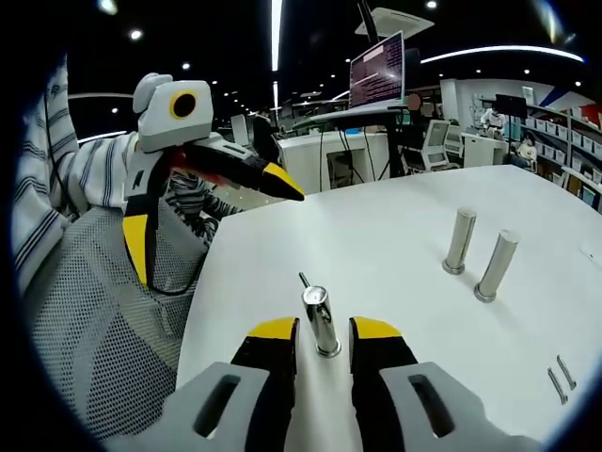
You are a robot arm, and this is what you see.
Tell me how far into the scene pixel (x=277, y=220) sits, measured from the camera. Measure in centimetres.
33.4 cm, roughly.

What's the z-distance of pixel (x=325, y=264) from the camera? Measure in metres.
Roughly 0.217 m.

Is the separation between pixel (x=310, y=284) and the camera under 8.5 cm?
No.

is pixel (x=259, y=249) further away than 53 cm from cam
No.

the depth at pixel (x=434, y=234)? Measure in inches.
It's roughly 8.9 in from the lens.

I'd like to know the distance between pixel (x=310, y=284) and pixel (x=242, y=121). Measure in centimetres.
Just about 585.2 cm.

